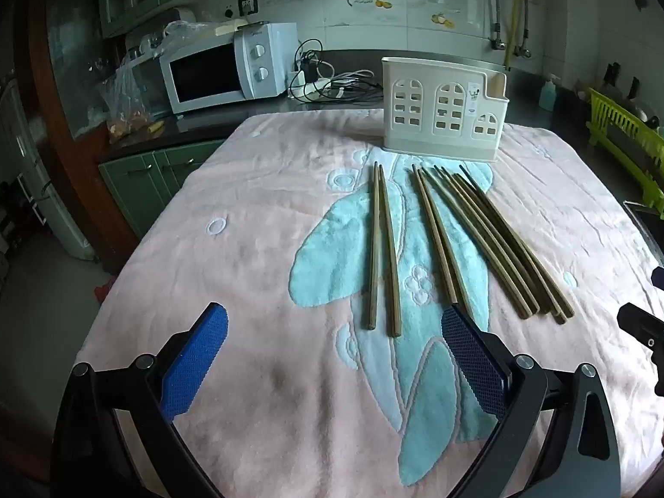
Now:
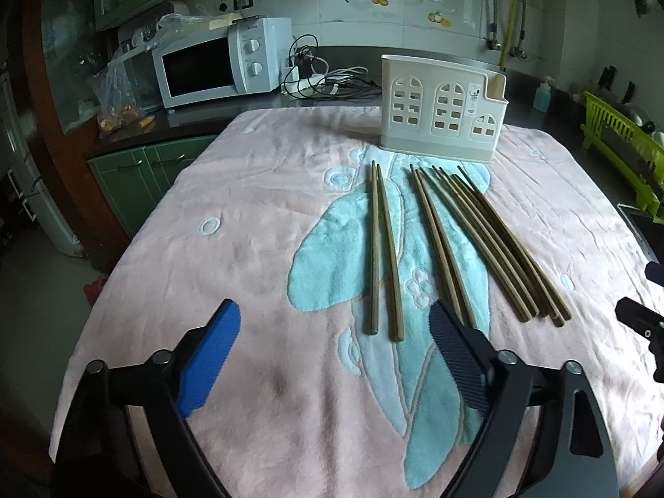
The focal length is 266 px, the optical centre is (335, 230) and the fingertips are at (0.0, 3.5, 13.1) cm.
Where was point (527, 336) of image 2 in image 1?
[528, 333]
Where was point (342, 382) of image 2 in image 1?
[339, 377]
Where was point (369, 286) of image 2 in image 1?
[368, 283]
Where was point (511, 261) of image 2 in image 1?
[512, 258]
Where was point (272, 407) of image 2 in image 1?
[271, 399]
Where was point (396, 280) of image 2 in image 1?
[395, 277]
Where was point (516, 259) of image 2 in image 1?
[517, 257]
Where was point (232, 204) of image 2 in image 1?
[238, 206]
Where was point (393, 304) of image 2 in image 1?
[391, 300]
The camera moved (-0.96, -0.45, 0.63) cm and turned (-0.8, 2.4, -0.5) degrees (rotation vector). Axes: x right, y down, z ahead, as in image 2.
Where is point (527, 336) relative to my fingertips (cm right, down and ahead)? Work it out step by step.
In image 1: (528, 333)
Lens distortion: too large to triangulate
Depth by eye ≈ 16.8 cm
Right of the camera ≈ 16.4 cm
Down from the camera ≈ 9.0 cm
From the fingertips = (right, down, depth) - fingertips = (16.4, 9.0, 16.8) - (0.0, 3.5, 13.1) = (16.4, 5.5, 3.7) cm
Between the fingers? no
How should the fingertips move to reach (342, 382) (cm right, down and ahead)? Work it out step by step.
In image 1: (339, 377)
Lens distortion: noticeable, but triangulation still works here
Without the rotation = (339, 377) rotated by (0.8, -2.4, 0.5) degrees = (327, 372)
Shift in x = 327 - 342 = -15 px
Pixels from centre = 327 - 335 = -8 px
Depth = (focal length · move right - pixels from centre · move ahead) / shift = (266 · (-0.96) - (-8) · 0.63) / (-15) = (-255.36 - (-5.04)) / (-15) = -250.32 / (-15) = 16.7 cm
Right of the camera ≈ 0.5 cm
Down from the camera ≈ 10.9 cm
From the fingertips = (right, down, depth) - fingertips = (0.5, 10.9, 16.7) - (0.0, 3.5, 13.1) = (0.5, 7.4, 3.6) cm
Between the fingers? no
